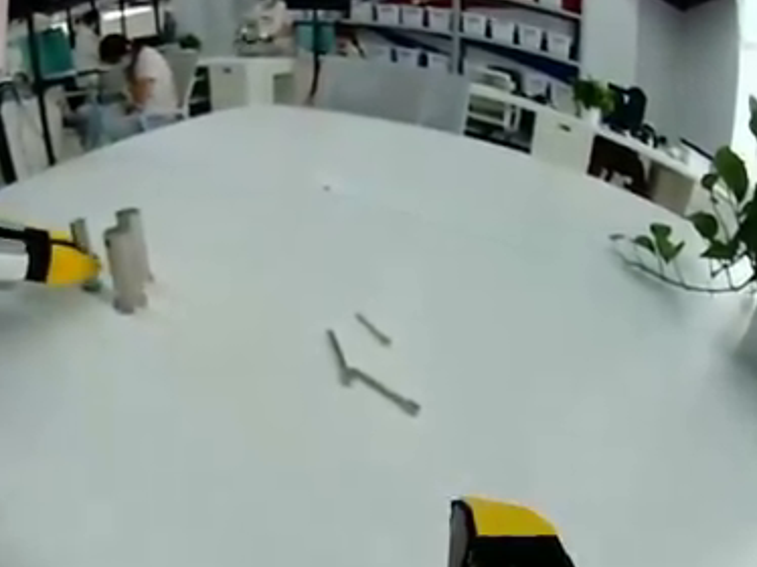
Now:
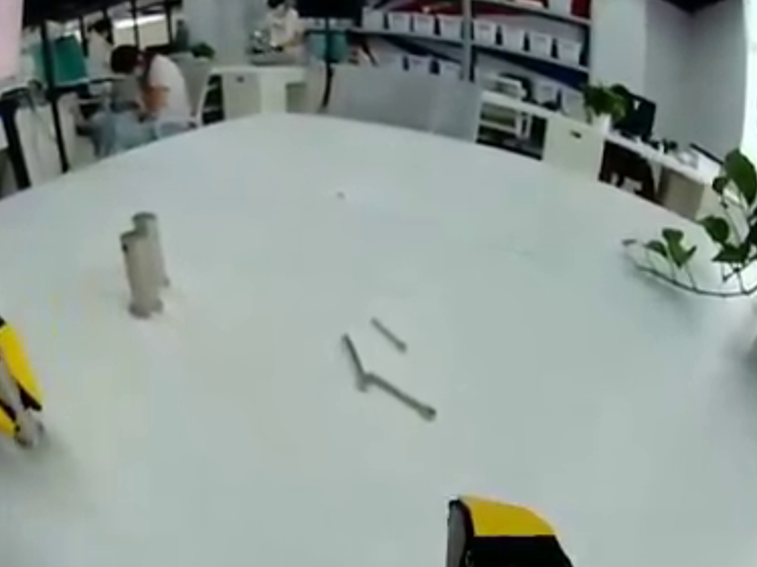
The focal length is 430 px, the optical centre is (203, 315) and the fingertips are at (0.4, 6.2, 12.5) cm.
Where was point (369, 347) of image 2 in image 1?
[353, 342]
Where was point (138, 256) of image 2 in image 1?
[121, 251]
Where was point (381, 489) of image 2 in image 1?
[366, 485]
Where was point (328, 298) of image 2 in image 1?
[312, 293]
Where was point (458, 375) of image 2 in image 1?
[442, 370]
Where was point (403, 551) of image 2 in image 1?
[390, 548]
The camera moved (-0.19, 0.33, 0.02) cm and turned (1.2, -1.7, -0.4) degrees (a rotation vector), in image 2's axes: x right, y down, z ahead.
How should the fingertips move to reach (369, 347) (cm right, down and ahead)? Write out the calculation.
Match in image 1: (353, 342)
Lens distortion: small
Without the rotation = (353, 342) rotated by (-1.2, 1.7, 0.4) degrees = (367, 353)
Disparity in y = 353 − 347 = 6 px, too small to triangulate
Estimated depth ≈ 27.6 cm
Right of the camera ≈ 11.2 cm
Down from the camera ≈ 2.2 cm
From the fingertips = (right, down, depth) − fingertips = (11.2, 2.2, 27.6) − (0.4, 6.2, 12.5) = (10.8, -4.0, 15.1) cm
Would the fingertips close on that exact spot? no
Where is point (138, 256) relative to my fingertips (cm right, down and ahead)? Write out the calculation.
Match in image 1: (121, 251)
Lens distortion: small
Without the rotation = (121, 251) rotated by (-1.2, 1.7, 0.4) degrees = (135, 260)
Disparity in y = 260 − 256 = 4 px, too small to triangulate
Estimated depth ≈ 30.5 cm
Right of the camera = (x − centre x) × depth / focal length = (138 − 203) × 30.5 / 430 = -4.6 cm
Down from the camera = (y − centre y) × depth / focal length = (256 − 315) × 30.5 / 430 = -4.2 cm
From the fingertips = (right, down, depth) − fingertips = (-4.6, -4.2, 30.5) − (0.4, 6.2, 12.5) = (-5.0, -10.4, 18.0) cm
Would the fingertips close on that exact spot? no
